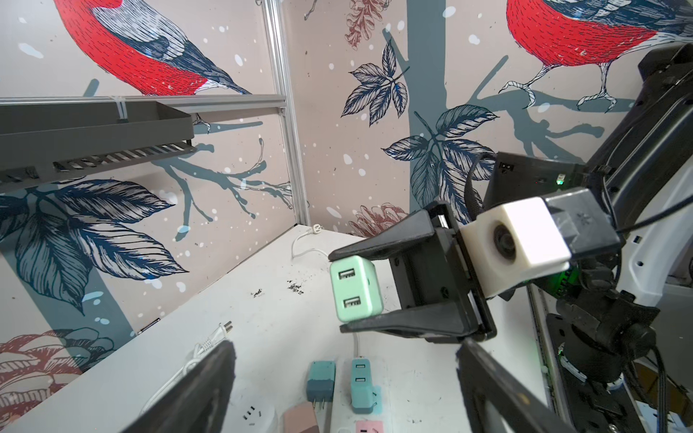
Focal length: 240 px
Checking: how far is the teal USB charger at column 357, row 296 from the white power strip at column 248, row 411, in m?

0.298 m

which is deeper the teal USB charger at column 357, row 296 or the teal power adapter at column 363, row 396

the teal power adapter

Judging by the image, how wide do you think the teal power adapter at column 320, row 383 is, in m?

0.041 m

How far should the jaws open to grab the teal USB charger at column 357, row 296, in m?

0.033 m

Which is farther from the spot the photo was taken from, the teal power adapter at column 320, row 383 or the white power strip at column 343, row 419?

the teal power adapter

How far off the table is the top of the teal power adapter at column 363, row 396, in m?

0.078 m

